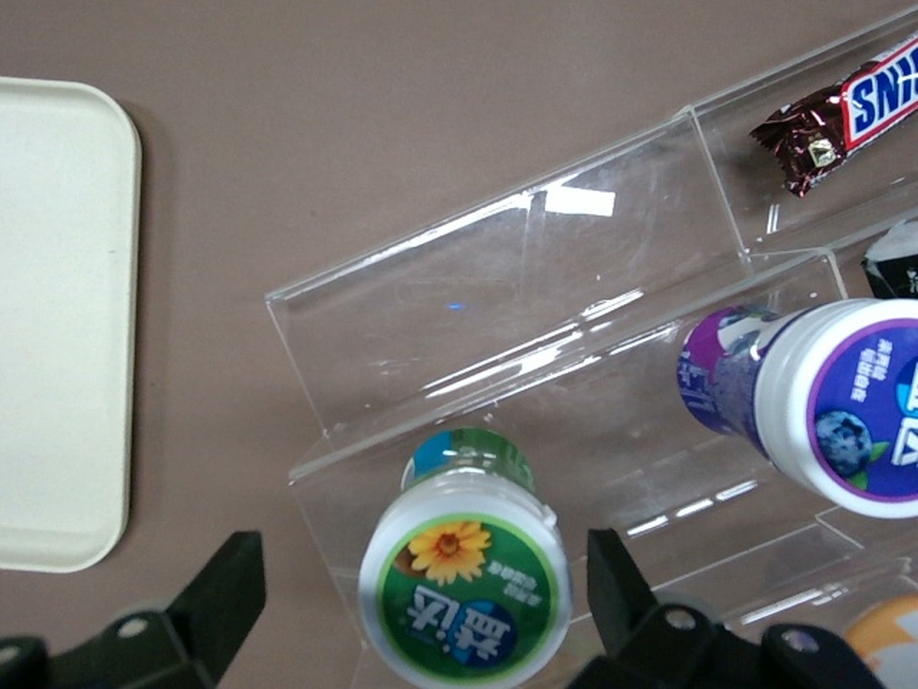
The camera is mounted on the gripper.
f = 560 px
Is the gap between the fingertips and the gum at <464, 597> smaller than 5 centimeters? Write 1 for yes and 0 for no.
1

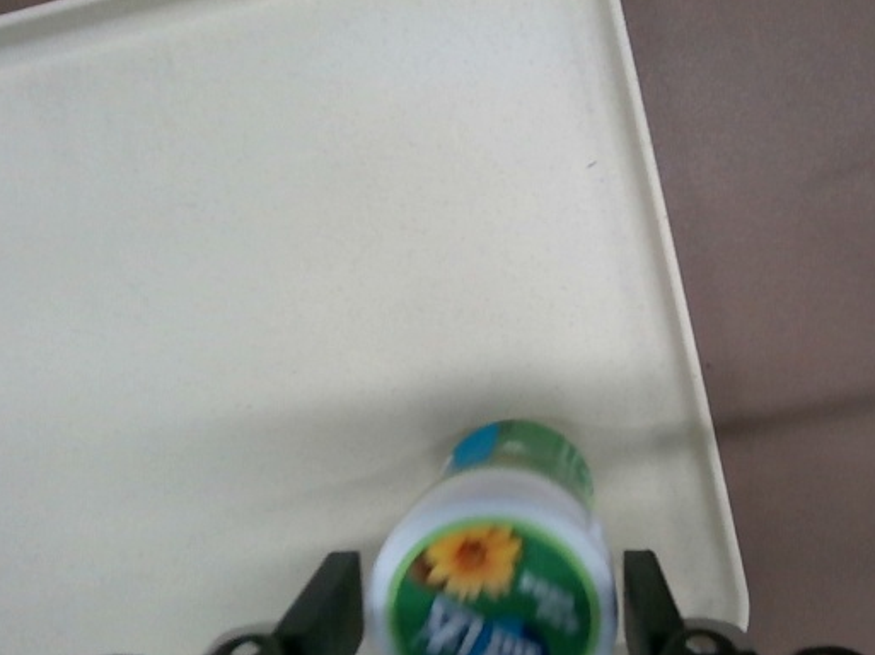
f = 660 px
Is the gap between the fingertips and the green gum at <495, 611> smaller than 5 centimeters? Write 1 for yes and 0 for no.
1

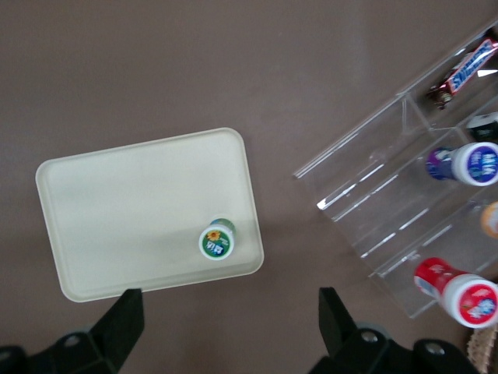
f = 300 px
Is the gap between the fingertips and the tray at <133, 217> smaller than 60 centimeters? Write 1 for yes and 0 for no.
1

